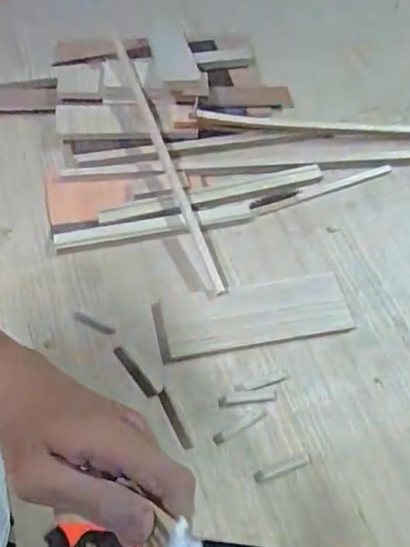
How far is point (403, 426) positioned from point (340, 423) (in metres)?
0.091

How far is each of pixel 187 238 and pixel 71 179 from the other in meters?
0.238

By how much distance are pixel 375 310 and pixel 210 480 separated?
1.233ft

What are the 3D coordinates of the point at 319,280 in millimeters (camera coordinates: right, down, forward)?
(180, 15, 746)

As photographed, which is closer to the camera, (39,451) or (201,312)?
(39,451)

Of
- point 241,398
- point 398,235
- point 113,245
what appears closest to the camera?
point 241,398

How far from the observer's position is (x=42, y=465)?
204 mm

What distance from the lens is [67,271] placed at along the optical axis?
70.8cm

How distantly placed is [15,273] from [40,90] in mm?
381

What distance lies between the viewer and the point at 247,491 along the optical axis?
1.894ft

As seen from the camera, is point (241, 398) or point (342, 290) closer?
point (241, 398)

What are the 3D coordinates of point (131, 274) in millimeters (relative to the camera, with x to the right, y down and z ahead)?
(-120, 3, 705)

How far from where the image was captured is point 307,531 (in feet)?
1.854

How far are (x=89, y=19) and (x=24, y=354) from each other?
1.135m

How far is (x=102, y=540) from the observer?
1.696 feet

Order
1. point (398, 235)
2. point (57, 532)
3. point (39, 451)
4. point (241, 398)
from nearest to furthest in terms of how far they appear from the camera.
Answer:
point (39, 451), point (57, 532), point (241, 398), point (398, 235)

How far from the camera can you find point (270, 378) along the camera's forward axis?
25.99 inches

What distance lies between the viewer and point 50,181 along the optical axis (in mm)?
779

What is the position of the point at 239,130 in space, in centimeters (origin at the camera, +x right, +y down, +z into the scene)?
(5.9, -26.4, 87.6)

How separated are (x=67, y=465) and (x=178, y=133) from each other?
0.744 meters

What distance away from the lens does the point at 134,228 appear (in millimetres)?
754

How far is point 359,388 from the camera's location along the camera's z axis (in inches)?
26.50

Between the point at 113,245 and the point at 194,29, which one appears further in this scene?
the point at 194,29
